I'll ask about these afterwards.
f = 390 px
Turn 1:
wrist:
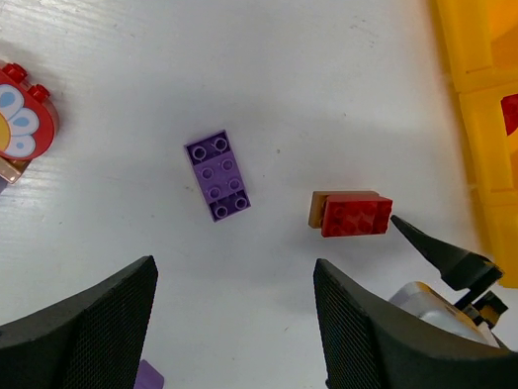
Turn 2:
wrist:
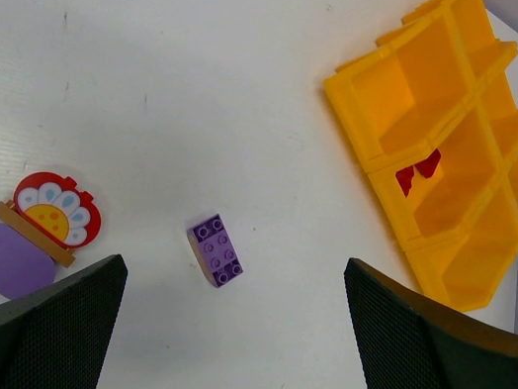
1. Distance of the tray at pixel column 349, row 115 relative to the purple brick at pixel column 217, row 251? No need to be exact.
214 mm
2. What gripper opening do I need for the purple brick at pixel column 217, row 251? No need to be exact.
35 mm
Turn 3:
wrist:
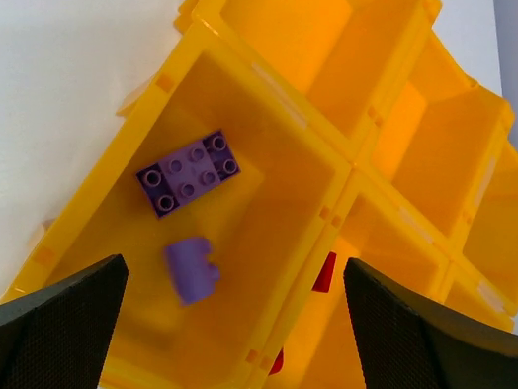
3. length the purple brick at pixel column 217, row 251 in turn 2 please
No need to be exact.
61 mm
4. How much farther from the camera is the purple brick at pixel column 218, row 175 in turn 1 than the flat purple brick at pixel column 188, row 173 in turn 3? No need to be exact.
49 mm
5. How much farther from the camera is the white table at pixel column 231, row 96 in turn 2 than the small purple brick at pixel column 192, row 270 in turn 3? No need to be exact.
150 mm
